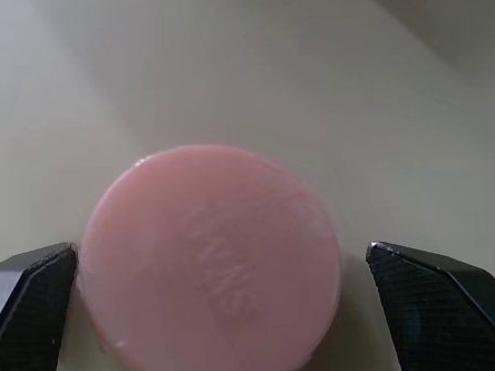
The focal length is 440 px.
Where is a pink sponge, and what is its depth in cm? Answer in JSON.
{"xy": [210, 279], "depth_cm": 8.7}
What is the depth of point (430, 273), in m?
0.08
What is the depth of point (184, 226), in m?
0.09
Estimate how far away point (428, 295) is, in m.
0.08
